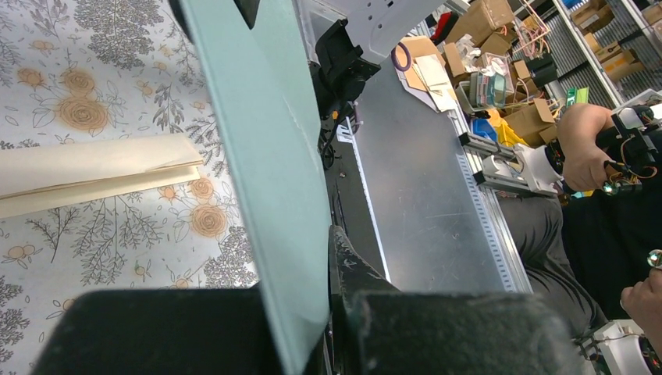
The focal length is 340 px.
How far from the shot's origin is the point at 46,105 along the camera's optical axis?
33.7cm

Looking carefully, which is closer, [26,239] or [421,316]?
[421,316]

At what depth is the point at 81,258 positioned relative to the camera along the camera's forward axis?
11.92 inches

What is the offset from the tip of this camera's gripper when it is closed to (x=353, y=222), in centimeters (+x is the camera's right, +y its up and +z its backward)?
(3.4, -2.9, -37.0)

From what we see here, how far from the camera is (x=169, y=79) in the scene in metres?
0.434

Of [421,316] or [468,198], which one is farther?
[468,198]

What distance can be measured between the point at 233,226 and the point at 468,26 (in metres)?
3.346

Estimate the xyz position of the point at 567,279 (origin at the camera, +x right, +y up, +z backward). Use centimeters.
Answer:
(66.7, -25.0, -94.2)

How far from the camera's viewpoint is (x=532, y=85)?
10.407 feet

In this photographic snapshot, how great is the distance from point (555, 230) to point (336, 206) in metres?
0.881

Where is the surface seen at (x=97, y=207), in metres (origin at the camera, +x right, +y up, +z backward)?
(-0.231, -0.016, -0.327)

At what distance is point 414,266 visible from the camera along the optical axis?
56.1 centimetres

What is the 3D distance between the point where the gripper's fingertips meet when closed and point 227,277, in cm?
26.5

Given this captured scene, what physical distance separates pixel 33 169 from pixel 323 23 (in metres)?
0.582

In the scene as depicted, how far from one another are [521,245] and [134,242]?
92.9 cm

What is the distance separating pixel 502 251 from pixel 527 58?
11.093ft

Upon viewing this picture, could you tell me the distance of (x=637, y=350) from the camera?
78.1cm

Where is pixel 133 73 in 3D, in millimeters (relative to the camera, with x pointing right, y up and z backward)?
(-244, 145, -408)

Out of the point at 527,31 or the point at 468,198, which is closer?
the point at 468,198

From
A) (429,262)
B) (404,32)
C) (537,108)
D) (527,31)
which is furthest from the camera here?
(527,31)

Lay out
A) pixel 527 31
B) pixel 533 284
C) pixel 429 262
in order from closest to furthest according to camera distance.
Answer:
pixel 429 262 < pixel 533 284 < pixel 527 31

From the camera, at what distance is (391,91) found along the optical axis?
0.758 metres

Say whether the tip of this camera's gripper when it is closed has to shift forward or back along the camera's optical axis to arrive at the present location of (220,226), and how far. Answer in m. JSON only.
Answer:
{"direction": "forward", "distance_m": 0.245}

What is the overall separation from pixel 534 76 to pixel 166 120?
3.622 m

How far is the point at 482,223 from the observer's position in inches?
29.92

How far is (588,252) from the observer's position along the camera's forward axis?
1021mm

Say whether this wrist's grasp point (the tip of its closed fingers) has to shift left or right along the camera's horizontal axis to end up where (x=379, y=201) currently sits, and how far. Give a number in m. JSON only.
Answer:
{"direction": "right", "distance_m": 0.083}
